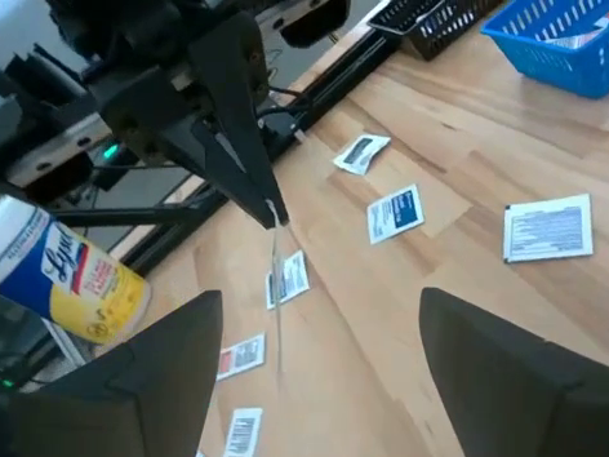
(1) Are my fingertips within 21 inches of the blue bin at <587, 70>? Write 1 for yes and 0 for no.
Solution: 1
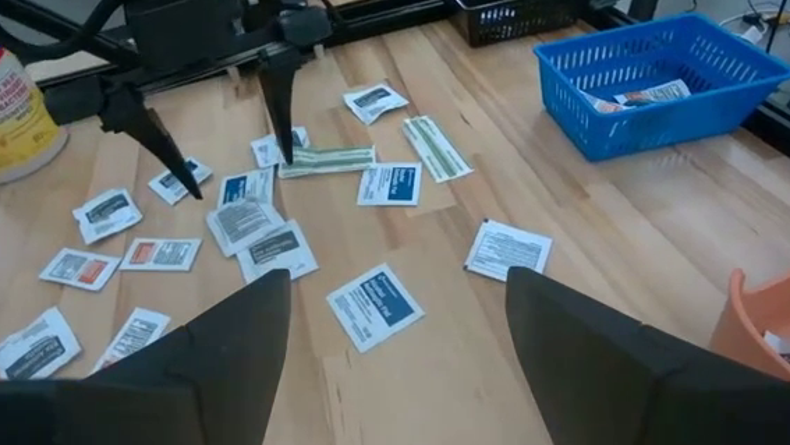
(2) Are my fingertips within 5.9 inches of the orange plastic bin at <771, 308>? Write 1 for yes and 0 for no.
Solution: 0
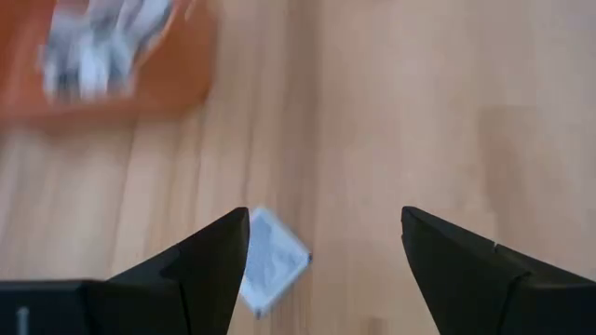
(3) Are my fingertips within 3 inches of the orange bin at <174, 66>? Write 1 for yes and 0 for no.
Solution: 0
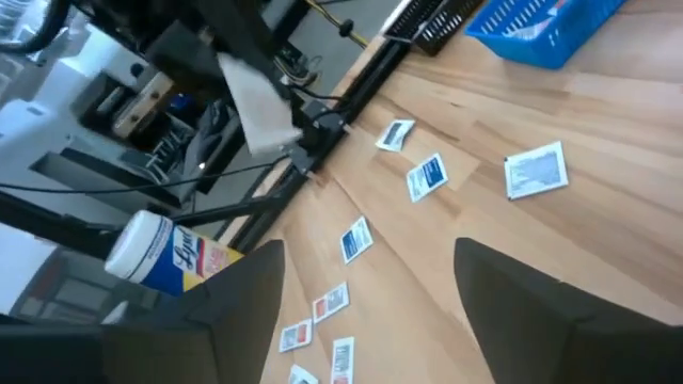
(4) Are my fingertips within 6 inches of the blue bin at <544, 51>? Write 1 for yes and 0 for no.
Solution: 0
